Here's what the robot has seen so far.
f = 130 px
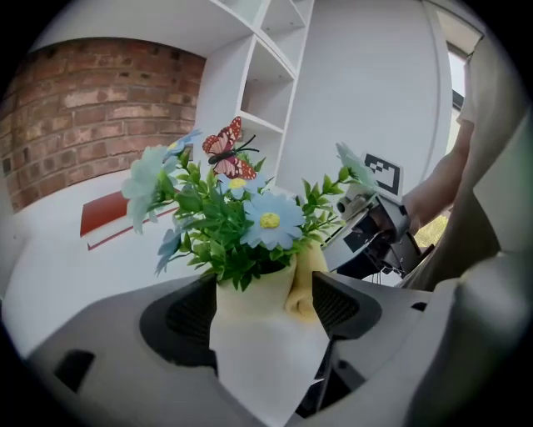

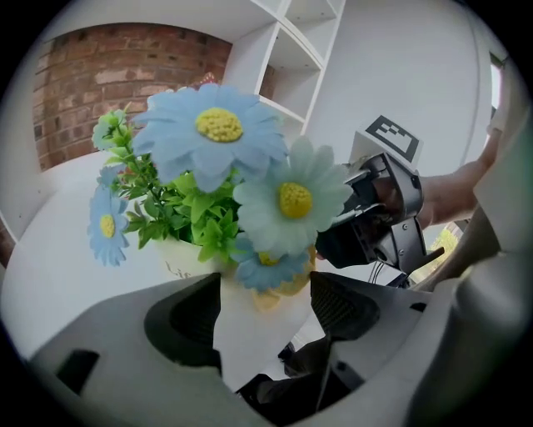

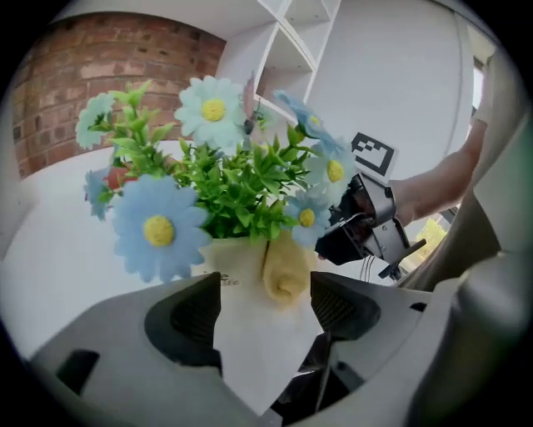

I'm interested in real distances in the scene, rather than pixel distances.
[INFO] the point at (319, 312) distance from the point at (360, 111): 93.5 cm
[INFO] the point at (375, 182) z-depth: 10.1 cm
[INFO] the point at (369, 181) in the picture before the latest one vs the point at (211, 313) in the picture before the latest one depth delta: 2.3 cm
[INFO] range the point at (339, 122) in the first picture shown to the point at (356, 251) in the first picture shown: 82.6 cm
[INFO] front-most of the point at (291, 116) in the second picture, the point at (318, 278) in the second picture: the point at (318, 278) in the second picture
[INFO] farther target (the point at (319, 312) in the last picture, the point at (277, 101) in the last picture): the point at (277, 101) in the last picture
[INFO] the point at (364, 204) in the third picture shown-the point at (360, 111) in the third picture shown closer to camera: the point at (364, 204) in the third picture shown
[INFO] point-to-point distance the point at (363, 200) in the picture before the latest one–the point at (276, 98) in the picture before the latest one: 68.4 cm
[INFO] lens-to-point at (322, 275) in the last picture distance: 7.7 cm
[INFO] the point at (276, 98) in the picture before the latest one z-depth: 49.1 cm
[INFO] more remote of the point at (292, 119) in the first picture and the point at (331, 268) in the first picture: the point at (292, 119) in the first picture
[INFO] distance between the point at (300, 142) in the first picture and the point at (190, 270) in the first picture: 88.9 cm
